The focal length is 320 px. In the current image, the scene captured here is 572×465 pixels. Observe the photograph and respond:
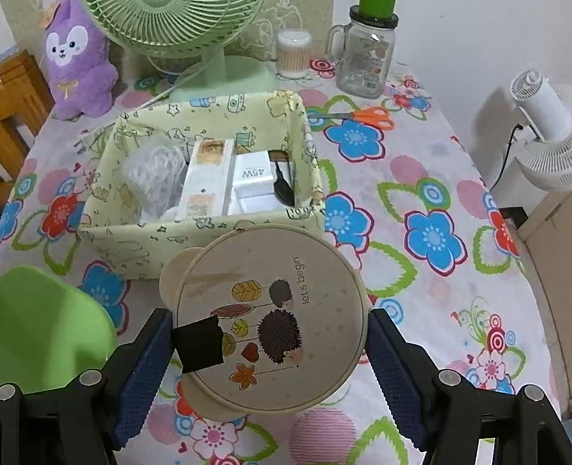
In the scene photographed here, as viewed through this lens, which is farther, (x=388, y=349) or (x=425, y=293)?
(x=425, y=293)

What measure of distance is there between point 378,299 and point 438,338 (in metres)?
0.075

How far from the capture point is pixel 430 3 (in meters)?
0.438

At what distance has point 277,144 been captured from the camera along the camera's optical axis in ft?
1.143

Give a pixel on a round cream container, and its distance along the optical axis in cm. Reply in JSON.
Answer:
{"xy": [268, 318], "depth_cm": 11.2}

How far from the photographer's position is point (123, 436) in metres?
0.060

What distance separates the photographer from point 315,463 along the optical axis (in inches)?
8.38

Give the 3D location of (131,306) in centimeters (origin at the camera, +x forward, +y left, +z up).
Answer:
(28.0, 15.2, -7.4)

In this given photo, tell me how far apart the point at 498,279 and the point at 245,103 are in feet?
1.123

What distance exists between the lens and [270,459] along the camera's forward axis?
0.214 meters

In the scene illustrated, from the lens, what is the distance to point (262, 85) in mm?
447

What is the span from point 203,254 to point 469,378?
28.3 centimetres

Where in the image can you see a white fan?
(565,133)

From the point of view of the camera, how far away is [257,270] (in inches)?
4.66

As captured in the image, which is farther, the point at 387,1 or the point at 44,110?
the point at 44,110

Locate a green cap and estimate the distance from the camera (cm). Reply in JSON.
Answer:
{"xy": [378, 0], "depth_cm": 32.8}

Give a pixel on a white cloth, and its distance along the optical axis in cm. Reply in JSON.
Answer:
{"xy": [442, 169], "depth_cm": 38.8}

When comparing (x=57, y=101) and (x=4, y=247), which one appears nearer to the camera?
(x=4, y=247)

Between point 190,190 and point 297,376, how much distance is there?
226 mm

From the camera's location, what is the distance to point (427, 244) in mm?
326

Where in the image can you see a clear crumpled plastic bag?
(155, 169)

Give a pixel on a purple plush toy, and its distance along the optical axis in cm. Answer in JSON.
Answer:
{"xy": [78, 56], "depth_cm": 35.5}

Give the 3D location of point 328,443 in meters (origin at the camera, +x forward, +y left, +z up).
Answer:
(0.222, -0.038, -0.178)
